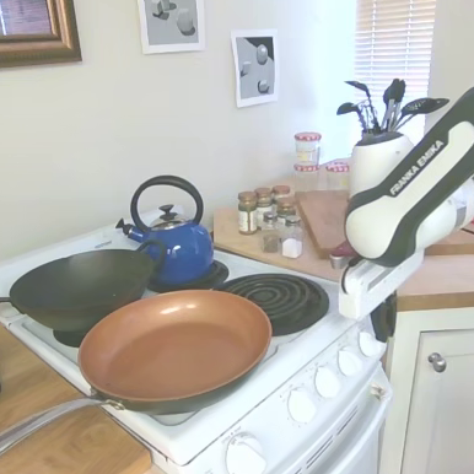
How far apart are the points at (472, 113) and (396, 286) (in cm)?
37.3
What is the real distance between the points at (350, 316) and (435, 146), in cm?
31.0
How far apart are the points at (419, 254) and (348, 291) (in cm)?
18.0
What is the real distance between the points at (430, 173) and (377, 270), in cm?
24.6
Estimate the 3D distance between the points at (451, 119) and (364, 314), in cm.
33.6
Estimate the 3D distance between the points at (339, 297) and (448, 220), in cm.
19.9
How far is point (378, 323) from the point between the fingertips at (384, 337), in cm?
3.9
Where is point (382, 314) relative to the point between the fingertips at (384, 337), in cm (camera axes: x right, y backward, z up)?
-1.9, 4.1, 4.3
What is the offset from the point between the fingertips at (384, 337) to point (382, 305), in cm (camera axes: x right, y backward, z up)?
-2.4, 5.5, 6.1
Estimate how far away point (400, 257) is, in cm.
56.4
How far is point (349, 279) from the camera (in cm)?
69.2
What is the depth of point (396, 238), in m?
0.549
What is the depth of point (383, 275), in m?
0.734
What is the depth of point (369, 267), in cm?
70.5
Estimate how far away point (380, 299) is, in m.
0.736
